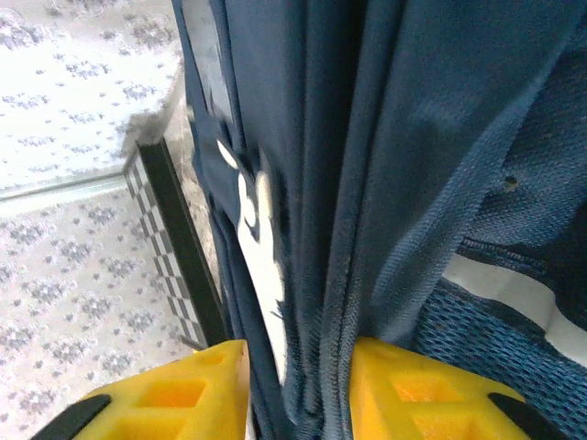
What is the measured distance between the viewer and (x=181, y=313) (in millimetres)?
645

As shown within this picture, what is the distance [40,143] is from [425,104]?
61.6 cm

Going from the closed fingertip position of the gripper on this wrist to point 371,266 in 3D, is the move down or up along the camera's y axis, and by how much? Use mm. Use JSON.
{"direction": "up", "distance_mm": 26}

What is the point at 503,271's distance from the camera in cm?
9.1

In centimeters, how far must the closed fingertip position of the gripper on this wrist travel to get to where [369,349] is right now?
2.2

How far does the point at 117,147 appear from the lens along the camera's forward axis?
63.9 cm

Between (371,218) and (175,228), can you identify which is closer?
(371,218)

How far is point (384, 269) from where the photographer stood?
7.6 centimetres

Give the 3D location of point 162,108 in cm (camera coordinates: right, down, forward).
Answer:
(-20.1, -17.1, 54.4)

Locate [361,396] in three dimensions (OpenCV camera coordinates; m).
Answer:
(0.013, 0.035, 0.071)

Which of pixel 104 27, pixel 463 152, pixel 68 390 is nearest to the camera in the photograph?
pixel 463 152

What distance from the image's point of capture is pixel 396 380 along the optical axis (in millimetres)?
69

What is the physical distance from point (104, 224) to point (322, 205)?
0.76 meters

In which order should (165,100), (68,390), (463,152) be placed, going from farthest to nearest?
(68,390), (165,100), (463,152)

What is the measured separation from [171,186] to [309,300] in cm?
52.3

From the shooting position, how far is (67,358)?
644 millimetres

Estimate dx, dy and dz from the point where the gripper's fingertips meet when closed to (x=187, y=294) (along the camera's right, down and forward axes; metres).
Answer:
(-0.172, 0.083, 0.479)

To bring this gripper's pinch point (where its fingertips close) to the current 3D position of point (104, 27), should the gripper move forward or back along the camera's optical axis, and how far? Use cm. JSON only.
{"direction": "forward", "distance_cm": 25.7}

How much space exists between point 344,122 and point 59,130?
570 millimetres

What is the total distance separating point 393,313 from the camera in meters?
0.08

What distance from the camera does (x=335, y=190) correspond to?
7.5cm

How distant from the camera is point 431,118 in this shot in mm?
66

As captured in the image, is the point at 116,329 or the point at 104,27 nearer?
the point at 104,27

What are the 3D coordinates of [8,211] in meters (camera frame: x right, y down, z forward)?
(-0.519, -0.017, 0.643)

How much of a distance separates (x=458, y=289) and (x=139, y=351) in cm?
74.1

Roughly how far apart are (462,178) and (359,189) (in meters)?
0.02
